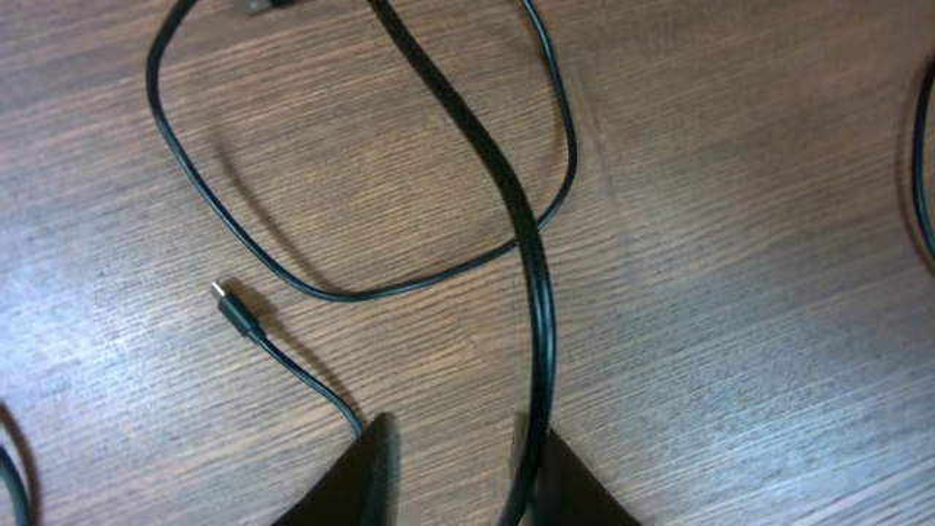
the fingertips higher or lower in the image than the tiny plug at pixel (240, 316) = lower
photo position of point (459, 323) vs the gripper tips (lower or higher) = higher
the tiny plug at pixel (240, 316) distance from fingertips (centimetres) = 11.7
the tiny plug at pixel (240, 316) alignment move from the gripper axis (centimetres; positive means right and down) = (-8.4, 2.1)
